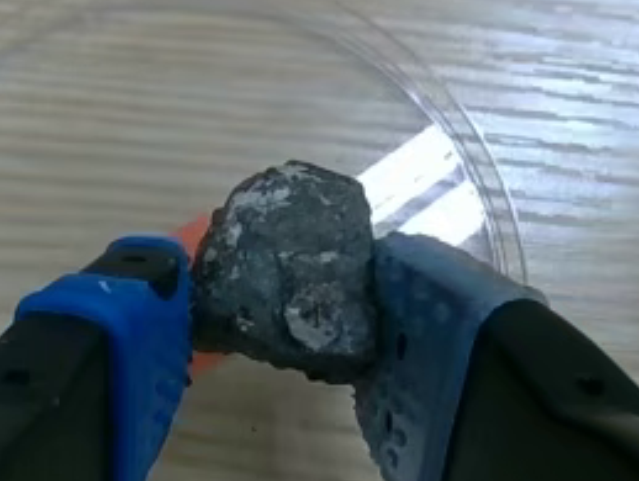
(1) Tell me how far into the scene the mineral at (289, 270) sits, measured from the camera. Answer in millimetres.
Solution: 135 mm.
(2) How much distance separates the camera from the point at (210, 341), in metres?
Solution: 0.14 m.
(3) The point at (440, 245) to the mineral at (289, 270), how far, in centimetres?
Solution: 2 cm.
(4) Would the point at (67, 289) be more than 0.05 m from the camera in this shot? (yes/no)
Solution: Yes.
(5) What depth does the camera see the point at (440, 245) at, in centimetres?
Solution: 14 cm.
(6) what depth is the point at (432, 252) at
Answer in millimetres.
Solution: 136 mm.
